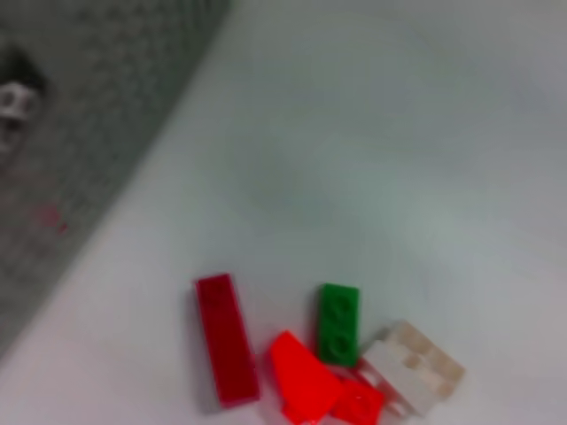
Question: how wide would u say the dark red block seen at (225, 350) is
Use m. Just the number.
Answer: 0.015

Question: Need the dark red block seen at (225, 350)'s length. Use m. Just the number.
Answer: 0.049

